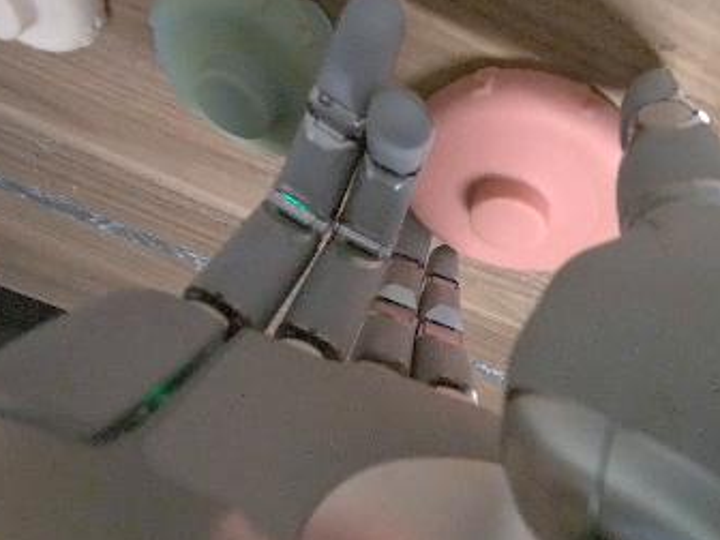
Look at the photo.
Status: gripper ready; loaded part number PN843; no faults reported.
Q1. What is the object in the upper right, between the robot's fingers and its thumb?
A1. A round pink disc

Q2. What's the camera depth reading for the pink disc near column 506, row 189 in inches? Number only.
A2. 5.6

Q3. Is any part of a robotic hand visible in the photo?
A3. Yes, a robotic hand is visible in the photo.

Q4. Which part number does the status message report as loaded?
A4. The loaded part number is PN843.

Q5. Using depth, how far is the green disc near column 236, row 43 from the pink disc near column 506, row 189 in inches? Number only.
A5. 3.4

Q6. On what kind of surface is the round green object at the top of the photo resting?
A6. A wood-grain surface

